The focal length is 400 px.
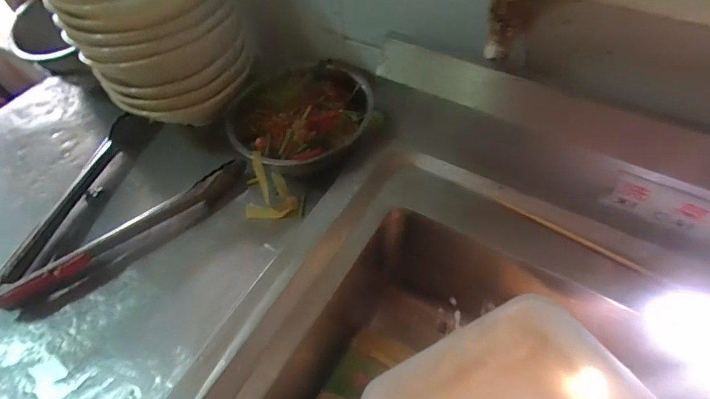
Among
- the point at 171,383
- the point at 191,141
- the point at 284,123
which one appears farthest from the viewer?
the point at 191,141

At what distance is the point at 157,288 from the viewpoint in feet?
1.525

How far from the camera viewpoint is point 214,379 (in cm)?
37.8

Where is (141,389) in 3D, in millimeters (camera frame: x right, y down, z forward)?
(-213, 189, 394)

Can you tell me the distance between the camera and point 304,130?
51.1cm

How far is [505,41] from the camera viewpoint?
40.5 cm

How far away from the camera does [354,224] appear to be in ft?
1.543

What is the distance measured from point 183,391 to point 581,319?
1.396 ft

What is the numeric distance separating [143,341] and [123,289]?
0.269 feet

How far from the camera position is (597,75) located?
433 mm

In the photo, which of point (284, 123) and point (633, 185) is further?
point (284, 123)

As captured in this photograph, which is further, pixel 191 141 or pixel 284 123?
pixel 191 141

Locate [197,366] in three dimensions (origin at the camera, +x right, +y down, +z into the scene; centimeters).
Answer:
(-15.4, 16.3, 38.5)

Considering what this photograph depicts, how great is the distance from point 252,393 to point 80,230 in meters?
0.344

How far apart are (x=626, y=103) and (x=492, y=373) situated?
32.8 cm

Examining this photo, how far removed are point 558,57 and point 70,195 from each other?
625 millimetres

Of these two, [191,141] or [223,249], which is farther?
[191,141]

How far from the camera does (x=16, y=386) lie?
413 mm

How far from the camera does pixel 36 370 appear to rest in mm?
426

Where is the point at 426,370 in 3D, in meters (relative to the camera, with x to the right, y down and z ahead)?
(0.081, 0.192, 0.444)

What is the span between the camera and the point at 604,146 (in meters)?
0.663

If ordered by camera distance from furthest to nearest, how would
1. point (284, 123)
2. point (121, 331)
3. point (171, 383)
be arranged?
point (284, 123), point (121, 331), point (171, 383)

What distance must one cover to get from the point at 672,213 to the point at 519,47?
0.231m
